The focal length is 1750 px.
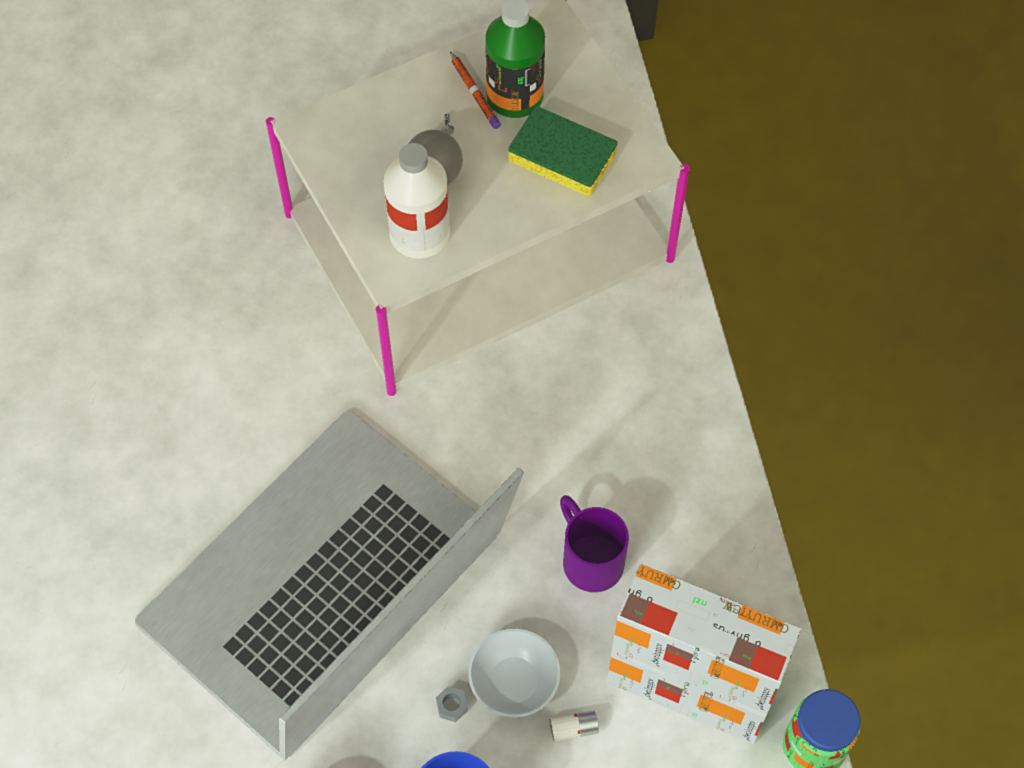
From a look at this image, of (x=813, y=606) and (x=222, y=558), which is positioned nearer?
(x=222, y=558)

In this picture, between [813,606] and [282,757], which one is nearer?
[282,757]

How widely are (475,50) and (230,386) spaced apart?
1.641 ft

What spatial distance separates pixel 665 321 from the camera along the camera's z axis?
2.161 meters

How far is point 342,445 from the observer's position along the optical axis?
207.0 centimetres

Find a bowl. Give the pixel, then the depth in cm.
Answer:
[514, 673], 195.1 cm

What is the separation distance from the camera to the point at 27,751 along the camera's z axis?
1914 mm

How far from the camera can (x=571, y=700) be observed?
1941 mm

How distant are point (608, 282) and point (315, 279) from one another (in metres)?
0.365

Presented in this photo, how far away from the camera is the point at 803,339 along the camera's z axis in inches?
121.12

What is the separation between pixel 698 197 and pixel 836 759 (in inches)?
61.35

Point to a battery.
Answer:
(574, 725)

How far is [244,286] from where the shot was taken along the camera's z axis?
7.162ft

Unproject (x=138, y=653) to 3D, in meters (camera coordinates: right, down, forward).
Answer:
(-0.418, 0.302, 1.965)

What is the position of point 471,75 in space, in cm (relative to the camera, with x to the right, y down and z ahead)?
(-4.8, -36.6, 208.3)

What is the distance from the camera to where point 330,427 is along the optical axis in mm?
2081

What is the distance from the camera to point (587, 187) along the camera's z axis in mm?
1989

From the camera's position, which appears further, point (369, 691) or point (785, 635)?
point (369, 691)

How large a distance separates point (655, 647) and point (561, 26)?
779 mm
